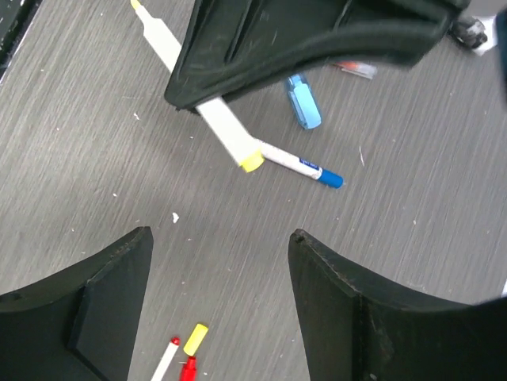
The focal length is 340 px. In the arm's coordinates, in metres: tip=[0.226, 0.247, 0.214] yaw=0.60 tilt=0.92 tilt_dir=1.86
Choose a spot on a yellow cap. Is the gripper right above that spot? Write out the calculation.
Yellow cap: at (199, 333)
Going straight down, the gripper lands at: (144, 209)
Error right in the image ≈ 0.055 m
Error up in the image ≈ -0.129 m
Image right, in the arm's axes = (cos(yaw), sin(yaw)) = (cos(0.60), sin(0.60)) = (0.825, 0.565)
Image up, in the arm's axes = (-sin(yaw), cos(yaw)) = (-0.565, 0.825)
Move = error right × image right + error up × image up = 0.055 × (0.825, 0.565) + (-0.129) × (-0.565, 0.825) = (0.118, -0.075) m
Target = tip + move = (0.226, 0.247) + (0.118, -0.075) = (0.344, 0.172) m
Distance to move = √(0.118² + (-0.075)²) = 0.140 m
Lined up (within 0.02 m)? 0.140 ≥ 0.02, so no
